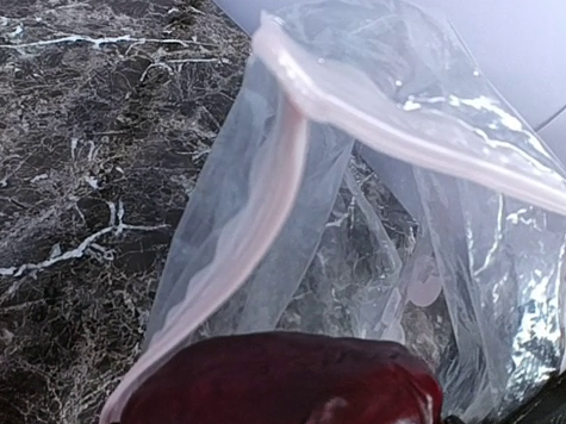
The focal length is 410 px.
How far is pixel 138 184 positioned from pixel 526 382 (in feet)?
1.11

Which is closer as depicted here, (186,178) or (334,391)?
(334,391)

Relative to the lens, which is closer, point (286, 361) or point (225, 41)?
point (286, 361)

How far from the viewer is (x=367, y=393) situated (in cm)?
6.8

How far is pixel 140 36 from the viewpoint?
0.47 metres

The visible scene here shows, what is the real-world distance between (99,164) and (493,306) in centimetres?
33.8

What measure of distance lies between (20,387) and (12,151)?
0.19 metres

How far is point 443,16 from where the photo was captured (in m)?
0.53

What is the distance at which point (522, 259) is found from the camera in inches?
2.86

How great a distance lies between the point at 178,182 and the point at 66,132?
0.12 m

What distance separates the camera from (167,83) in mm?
449

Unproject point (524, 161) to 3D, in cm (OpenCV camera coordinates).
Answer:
(4.4, -1.0, 6.6)

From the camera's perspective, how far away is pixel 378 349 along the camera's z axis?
0.08 m

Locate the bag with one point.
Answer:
(429, 180)

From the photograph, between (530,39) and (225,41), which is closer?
(530,39)

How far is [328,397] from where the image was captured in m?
0.07

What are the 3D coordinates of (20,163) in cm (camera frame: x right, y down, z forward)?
(-21.6, -4.2, 28.9)

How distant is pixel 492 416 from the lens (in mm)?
74
